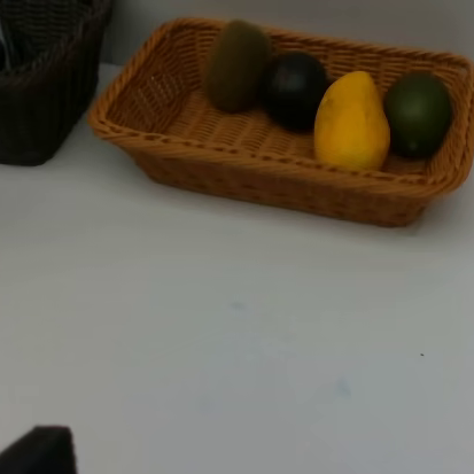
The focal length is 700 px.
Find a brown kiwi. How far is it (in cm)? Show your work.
Pixel: (234, 64)
Edges: (218, 108), (251, 24)
Size in pixels = sqrt((251 - 218)**2 + (108 - 24)**2) = 90 px
Physical size ~ 8.0 cm
Distance = focal length * physical size / size in pixels = 700 * 8.0 / 90 = 62.2 cm
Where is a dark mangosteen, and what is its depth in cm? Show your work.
Pixel: (295, 88)
Edges: (279, 124), (306, 53)
Size in pixels = sqrt((306 - 279)**2 + (124 - 53)**2) = 76 px
Physical size ~ 6.5 cm
Distance = focal length * physical size / size in pixels = 700 * 6.5 / 76 = 59.9 cm
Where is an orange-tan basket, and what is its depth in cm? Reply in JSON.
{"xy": [273, 184], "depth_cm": 55.1}
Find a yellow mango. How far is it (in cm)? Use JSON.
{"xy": [351, 119], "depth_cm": 55.9}
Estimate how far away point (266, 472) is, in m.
0.42
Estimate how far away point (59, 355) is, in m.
0.48
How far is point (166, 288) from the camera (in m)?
0.52
